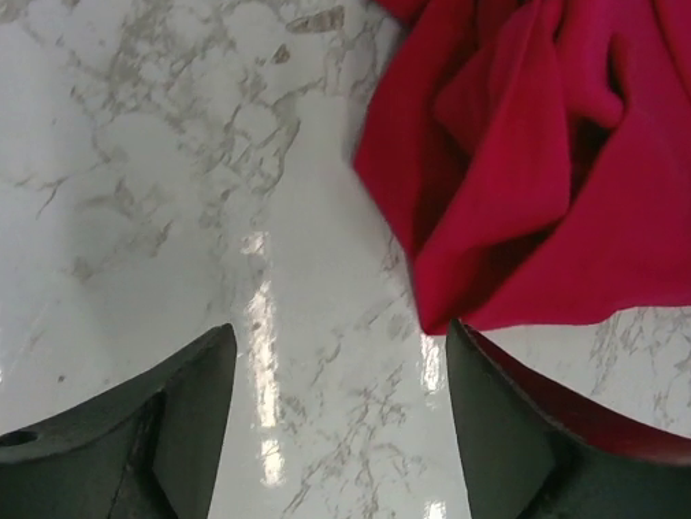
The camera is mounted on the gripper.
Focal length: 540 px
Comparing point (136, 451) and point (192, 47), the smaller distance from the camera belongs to point (136, 451).
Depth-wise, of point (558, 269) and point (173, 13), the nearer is point (173, 13).
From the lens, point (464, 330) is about 135mm away.
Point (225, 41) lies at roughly 200mm from the camera.
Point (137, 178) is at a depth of 191mm.
